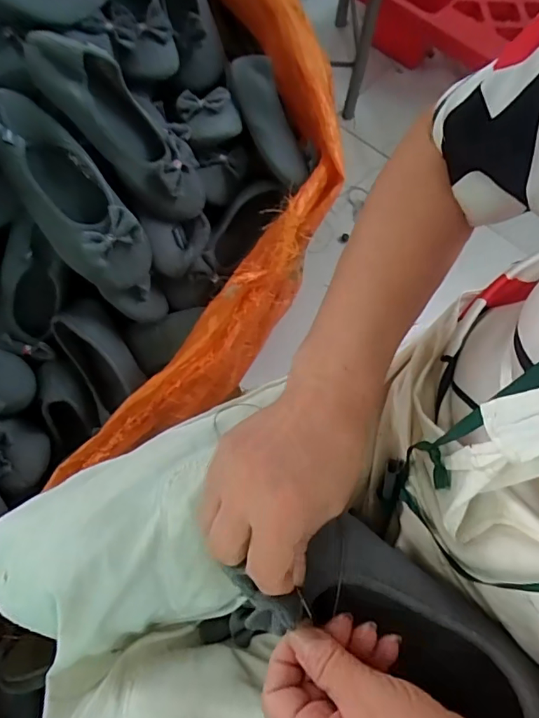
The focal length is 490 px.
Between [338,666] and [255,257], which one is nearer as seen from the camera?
[338,666]

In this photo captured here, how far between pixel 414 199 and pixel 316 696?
0.299m

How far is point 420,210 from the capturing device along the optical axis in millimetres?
305

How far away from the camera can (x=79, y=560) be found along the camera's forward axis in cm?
33.6

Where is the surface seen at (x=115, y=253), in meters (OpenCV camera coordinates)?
(-0.185, -0.127, 0.584)

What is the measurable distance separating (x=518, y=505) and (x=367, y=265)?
0.158m

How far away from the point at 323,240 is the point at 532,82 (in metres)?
0.746

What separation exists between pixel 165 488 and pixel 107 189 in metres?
0.371

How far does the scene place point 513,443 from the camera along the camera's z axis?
21.2cm

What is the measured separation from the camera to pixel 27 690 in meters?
0.602

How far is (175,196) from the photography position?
61.3 centimetres

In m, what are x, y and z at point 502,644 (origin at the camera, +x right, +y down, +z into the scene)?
(0.131, 0.160, 0.272)

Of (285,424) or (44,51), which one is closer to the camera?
(285,424)

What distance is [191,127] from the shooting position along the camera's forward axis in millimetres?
666

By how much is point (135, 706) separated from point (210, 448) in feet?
0.600

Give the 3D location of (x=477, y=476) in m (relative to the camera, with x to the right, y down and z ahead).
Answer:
(0.104, 0.059, 0.242)

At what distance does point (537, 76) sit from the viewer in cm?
24.2

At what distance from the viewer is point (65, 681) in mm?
398

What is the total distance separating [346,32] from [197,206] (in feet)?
3.299

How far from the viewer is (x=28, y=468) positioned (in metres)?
0.630

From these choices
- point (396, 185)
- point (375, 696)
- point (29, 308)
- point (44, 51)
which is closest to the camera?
point (375, 696)

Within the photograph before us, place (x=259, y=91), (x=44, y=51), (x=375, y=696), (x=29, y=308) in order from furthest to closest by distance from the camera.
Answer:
(x=259, y=91), (x=29, y=308), (x=44, y=51), (x=375, y=696)

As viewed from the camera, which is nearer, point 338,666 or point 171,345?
point 338,666
